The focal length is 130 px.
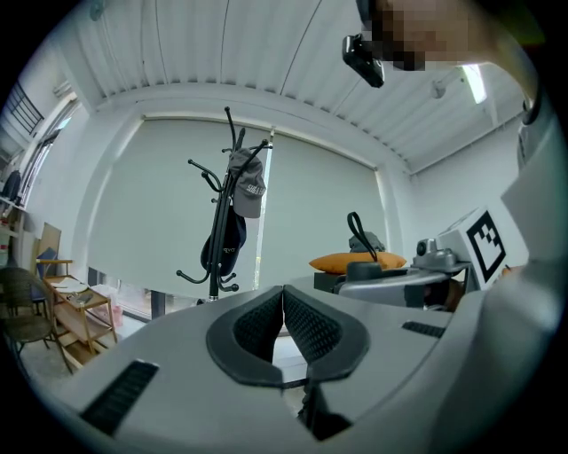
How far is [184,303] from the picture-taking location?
886 mm

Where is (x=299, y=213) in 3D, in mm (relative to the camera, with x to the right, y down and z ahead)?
(159, -101, 1266)

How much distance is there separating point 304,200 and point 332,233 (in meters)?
0.441

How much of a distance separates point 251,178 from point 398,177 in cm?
253.2

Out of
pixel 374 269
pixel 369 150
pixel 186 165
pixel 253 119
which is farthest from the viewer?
pixel 369 150

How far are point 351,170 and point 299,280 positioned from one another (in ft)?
5.230

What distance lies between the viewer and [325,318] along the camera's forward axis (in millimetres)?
61

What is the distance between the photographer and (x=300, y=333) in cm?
7.8

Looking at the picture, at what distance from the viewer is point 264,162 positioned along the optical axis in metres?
1.286

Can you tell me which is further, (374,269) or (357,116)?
(357,116)

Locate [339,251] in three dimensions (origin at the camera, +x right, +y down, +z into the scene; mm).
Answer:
(584, 286, 1305)

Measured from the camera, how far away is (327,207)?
138.9cm

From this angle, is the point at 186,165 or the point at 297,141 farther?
the point at 297,141

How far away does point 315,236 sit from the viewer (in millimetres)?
1258

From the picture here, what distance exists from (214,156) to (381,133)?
2342 mm

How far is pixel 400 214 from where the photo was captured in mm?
1541

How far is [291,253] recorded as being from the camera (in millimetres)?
1146

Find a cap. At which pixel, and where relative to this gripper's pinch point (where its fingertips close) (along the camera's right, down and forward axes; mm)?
(249, 182), offset (-127, -203, 353)
